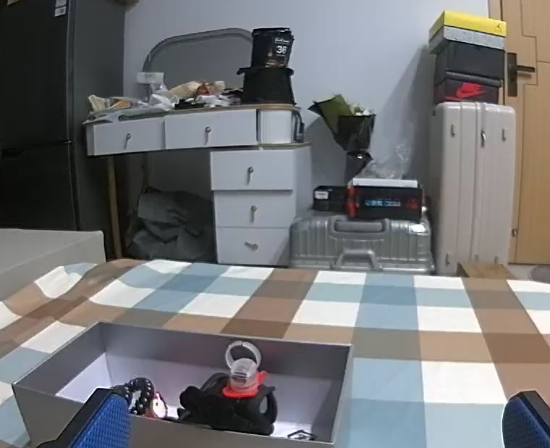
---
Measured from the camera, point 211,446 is 0.6 ft away.
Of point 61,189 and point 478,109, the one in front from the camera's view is point 478,109.
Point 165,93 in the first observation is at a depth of 6.1 ft.
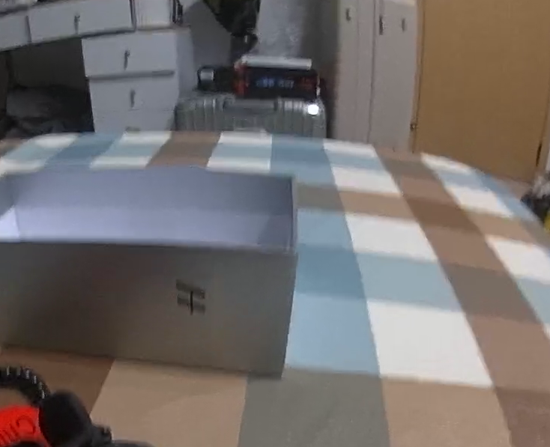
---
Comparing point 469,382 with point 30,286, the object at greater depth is point 469,382.
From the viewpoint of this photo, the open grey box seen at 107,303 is 0.6 ft away.
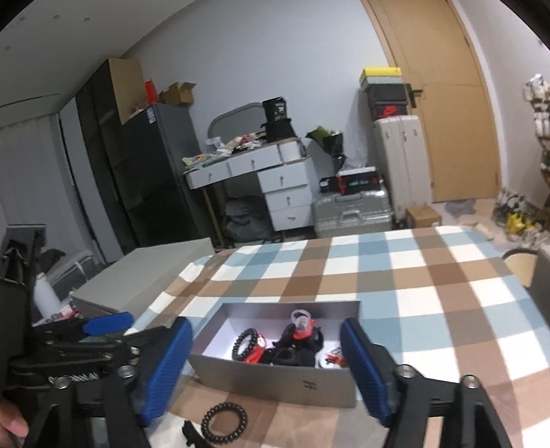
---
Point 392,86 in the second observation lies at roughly 5.1 ft from the camera.
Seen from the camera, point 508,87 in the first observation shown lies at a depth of 6.1 ft.
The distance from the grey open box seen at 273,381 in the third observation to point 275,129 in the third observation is 5.5 ft.
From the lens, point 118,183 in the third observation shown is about 7.3 ft away.
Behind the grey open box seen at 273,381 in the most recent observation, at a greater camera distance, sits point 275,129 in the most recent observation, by 4.8 ft.
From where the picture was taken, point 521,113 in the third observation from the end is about 6.1 ft away.
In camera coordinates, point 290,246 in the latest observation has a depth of 2.0 ft.
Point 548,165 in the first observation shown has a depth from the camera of 6.1 ft.
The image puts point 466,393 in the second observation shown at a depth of 0.7 ft.
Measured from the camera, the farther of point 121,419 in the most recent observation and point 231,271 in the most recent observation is point 231,271 in the most recent observation.
